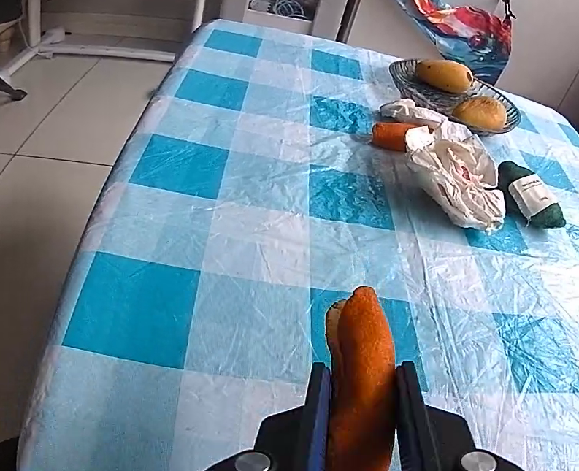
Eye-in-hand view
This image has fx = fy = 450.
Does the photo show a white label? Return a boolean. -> true
